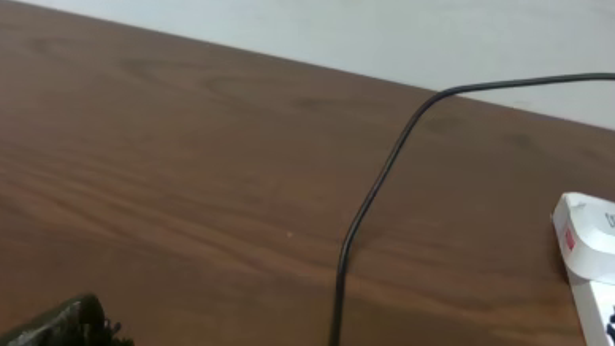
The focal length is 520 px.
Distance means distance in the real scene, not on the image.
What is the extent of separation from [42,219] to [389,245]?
0.767 feet

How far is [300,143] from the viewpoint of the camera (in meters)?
0.466

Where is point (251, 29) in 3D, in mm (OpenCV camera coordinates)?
(-66, -173, 622)

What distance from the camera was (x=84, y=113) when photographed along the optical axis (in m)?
0.474

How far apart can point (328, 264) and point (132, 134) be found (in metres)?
0.218

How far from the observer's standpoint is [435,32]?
575mm

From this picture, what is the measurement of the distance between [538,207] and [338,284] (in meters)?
0.198

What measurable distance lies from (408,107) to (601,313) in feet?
0.995

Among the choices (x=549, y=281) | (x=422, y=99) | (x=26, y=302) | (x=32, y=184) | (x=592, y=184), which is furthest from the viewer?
(x=422, y=99)

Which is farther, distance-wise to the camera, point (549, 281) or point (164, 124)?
point (164, 124)

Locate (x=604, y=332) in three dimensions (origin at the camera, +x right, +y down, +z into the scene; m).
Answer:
(0.175, 0.094, 0.291)

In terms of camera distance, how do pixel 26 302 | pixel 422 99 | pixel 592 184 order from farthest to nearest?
pixel 422 99, pixel 592 184, pixel 26 302

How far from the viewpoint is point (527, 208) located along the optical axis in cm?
41.2

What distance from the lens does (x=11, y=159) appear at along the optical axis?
16.18 inches

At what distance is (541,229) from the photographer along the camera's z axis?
39.3 centimetres

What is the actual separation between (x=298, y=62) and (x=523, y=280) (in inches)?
14.89

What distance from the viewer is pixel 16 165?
40.6 centimetres

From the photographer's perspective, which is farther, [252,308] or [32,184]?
[32,184]

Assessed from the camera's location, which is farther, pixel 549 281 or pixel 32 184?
pixel 32 184

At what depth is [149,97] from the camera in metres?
0.510

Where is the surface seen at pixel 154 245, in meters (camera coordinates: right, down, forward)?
(-0.098, 0.046, 0.347)

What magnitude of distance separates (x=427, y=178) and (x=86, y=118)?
11.93 inches

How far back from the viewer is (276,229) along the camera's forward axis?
1.206ft
